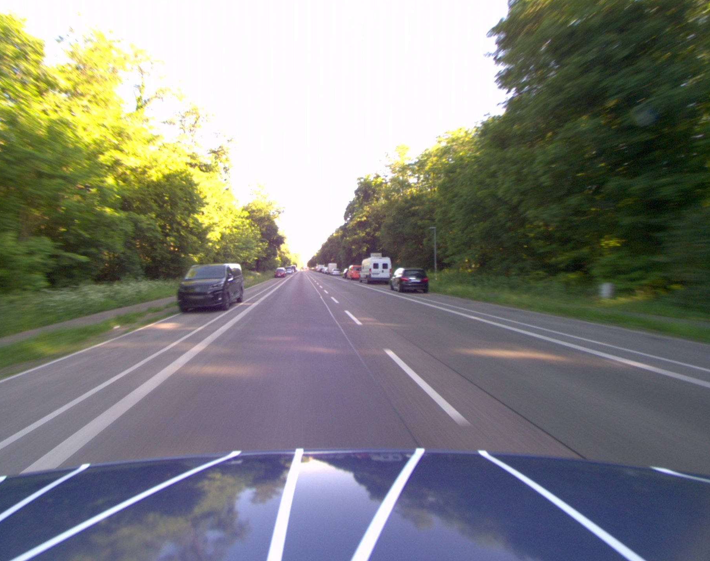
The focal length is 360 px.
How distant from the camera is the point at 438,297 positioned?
1999 cm

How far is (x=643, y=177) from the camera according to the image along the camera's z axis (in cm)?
1613

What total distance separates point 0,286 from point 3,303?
32.4 inches

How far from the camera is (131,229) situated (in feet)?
60.2

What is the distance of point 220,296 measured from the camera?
12.8m

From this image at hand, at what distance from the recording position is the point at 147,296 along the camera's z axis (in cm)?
1839

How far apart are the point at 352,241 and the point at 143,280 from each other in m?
50.6

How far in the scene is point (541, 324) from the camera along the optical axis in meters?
11.2

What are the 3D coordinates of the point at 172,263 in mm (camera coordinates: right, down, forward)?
(-14791, -1378, 26723)

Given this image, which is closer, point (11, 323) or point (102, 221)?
point (11, 323)

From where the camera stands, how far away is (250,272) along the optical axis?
64.6 metres

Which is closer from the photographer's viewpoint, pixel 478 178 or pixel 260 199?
pixel 478 178

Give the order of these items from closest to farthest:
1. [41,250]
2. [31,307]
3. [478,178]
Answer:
[31,307] → [41,250] → [478,178]

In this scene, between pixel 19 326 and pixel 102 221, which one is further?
pixel 102 221

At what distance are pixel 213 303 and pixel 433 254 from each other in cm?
3239

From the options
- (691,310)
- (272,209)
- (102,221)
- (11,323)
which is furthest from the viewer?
(272,209)

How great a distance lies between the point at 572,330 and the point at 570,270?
585 inches

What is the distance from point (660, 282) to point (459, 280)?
1438 cm

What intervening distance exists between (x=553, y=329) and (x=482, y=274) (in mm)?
18378

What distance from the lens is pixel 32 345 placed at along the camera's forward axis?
24.7ft

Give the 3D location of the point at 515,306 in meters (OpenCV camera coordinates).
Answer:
(6.22, 1.00, 15.65)

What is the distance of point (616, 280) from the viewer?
17.1 metres

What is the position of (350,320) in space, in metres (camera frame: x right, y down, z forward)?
(-0.26, 1.20, 11.06)
